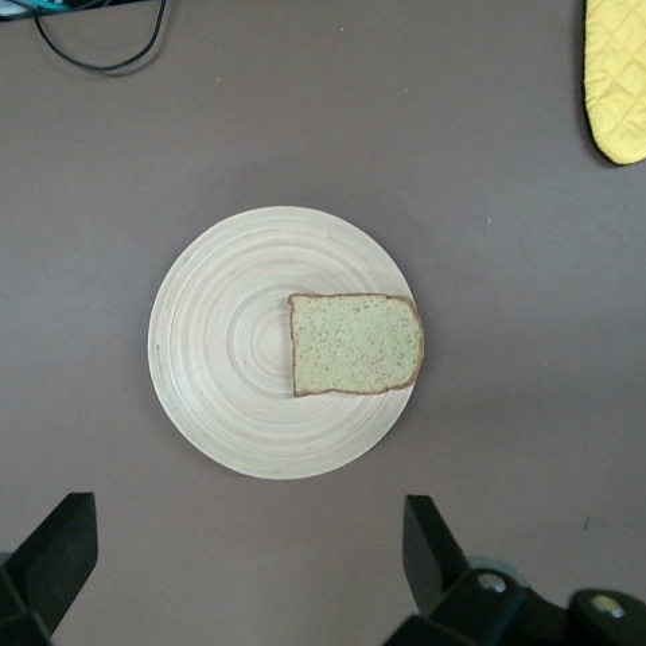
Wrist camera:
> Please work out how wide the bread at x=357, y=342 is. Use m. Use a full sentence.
The real-world width of the bread at x=357, y=342 is close to 0.142 m.
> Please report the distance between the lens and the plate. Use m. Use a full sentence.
The distance between the lens and the plate is 0.605 m.
